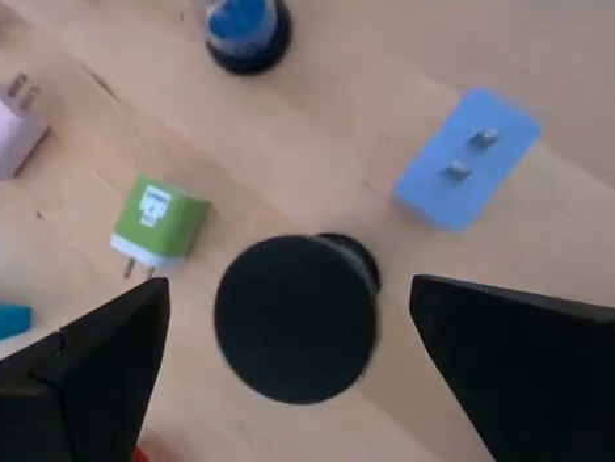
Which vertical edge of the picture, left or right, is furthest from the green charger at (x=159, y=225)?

Right.

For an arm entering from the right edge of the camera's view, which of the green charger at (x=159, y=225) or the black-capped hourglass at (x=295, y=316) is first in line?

The black-capped hourglass.

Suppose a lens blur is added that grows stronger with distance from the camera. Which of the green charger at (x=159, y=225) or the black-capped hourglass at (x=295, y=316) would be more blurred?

The green charger.

